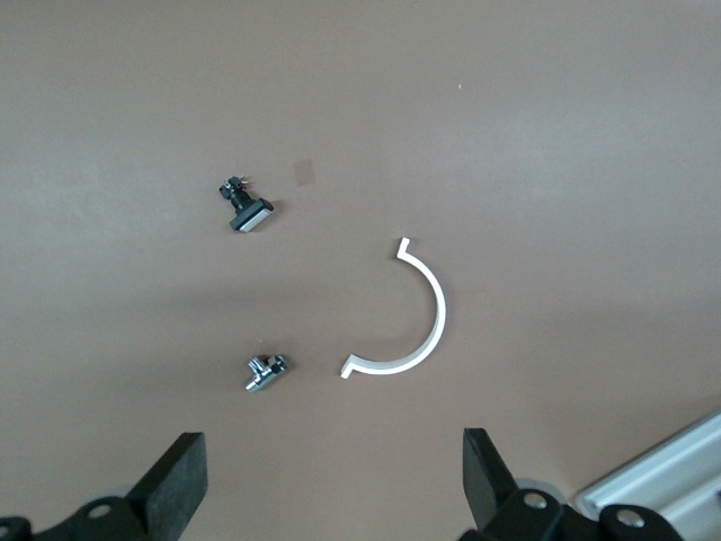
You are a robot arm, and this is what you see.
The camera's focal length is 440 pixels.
Please report the distance between the lens and pixel x=251, y=322.
About 56.7 centimetres.
what is distance of pixel x=679, y=89 to the camera
About 51.4 centimetres.
Pixel x=659, y=337 — depth?
About 55.5 centimetres.
Estimate the camera's range to pixel x=27, y=322.
About 57.4 centimetres.
Give me the range from the camera to pixel x=46, y=214.
About 55.4 centimetres.
Say the depth of pixel x=624, y=127.
About 52.2 centimetres.
How far is pixel x=659, y=337 to pixel x=27, y=322?
About 82.6 centimetres.
depth from camera for pixel x=702, y=211
About 53.2 centimetres.
